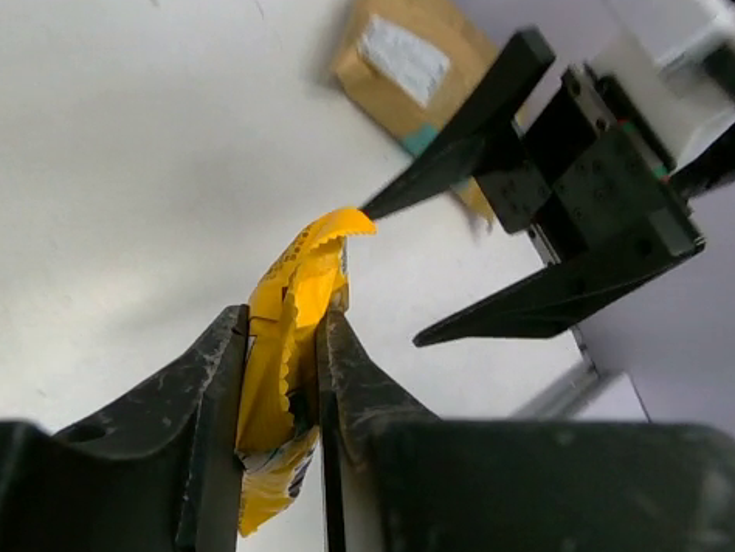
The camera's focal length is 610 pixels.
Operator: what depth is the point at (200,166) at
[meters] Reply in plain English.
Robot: The distance from the camera to the point at (200,166) is 0.487 m.
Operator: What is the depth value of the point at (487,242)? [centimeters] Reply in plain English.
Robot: The distance from the camera to the point at (487,242) is 70.5 cm.
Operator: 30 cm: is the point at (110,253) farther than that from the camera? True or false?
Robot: True.
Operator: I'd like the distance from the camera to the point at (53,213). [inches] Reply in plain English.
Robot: The distance from the camera to the point at (53,213) is 15.8 in.
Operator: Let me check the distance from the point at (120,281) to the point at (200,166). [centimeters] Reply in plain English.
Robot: distance from the point at (120,281) to the point at (200,166) is roughly 12.1 cm
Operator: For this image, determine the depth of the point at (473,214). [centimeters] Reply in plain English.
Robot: The depth of the point at (473,214) is 70.1 cm.
